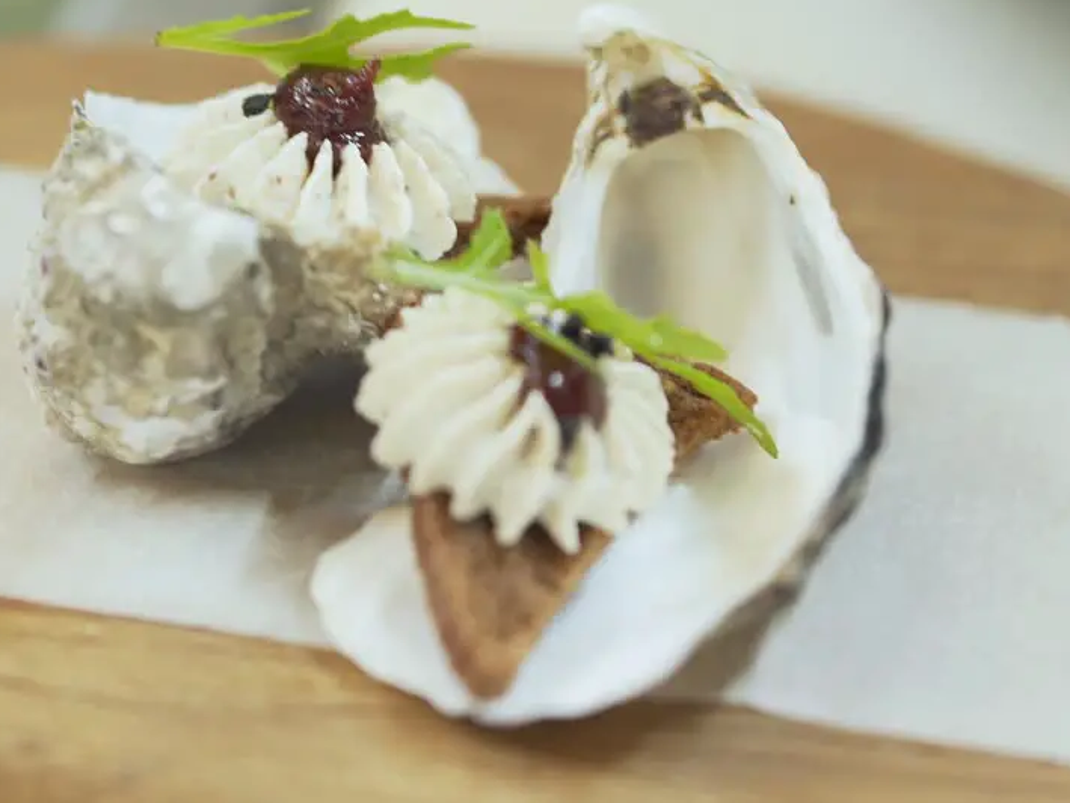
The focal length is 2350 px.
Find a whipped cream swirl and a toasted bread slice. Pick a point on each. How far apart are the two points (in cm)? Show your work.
Whipped cream swirl: pixel (509, 426), depth ≈ 31.2 cm
Toasted bread slice: pixel (533, 566), depth ≈ 31.1 cm
Gap in the image plane ≈ 1.9 cm
Depth gap = 31.2 − 31.1 = 0.1 cm
Distance = √(gap in the image plane² + depth gap²) = √(1.9² + 0.1²) = 1.9 cm
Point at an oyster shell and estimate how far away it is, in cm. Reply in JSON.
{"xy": [723, 507], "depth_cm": 33.0}
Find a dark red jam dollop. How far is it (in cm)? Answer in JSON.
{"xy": [328, 109], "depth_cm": 33.8}
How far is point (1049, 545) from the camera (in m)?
0.348
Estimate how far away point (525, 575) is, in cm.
30.9
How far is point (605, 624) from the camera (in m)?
0.314
